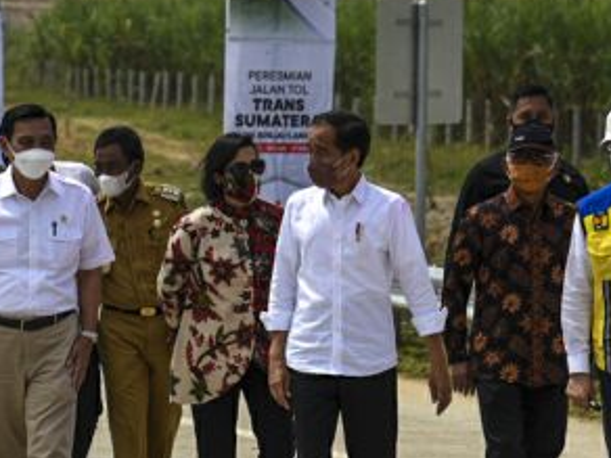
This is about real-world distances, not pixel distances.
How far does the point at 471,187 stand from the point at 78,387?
1.92 m

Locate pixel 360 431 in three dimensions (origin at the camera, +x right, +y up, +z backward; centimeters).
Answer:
(19, -71, -1077)

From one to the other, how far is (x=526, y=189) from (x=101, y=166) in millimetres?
1802

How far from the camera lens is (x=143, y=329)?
41.0 ft

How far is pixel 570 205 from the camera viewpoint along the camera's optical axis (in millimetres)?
11975

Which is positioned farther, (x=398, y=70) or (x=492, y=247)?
(x=398, y=70)

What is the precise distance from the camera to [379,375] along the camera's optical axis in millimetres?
10786

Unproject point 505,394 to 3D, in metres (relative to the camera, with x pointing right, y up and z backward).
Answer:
(0.76, -0.63, -11.82)

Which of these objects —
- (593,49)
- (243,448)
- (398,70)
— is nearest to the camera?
(243,448)

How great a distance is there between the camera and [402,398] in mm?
19433

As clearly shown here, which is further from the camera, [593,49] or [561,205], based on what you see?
[593,49]

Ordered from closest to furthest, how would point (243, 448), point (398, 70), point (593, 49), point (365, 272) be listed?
point (365, 272), point (243, 448), point (398, 70), point (593, 49)

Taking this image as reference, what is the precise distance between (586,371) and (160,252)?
88.9 inches

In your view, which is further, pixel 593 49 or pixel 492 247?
pixel 593 49

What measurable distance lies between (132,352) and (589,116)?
136 ft

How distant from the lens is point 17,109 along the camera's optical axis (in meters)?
11.7

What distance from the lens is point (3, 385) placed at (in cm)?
1155

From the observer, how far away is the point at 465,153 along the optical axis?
52.4 m

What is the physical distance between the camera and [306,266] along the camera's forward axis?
35.5 feet

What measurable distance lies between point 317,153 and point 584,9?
144 feet

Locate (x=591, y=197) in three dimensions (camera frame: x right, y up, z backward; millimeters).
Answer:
(1006, 111, -10966)

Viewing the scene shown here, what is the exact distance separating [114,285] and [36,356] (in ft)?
3.34

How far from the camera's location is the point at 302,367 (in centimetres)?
1081
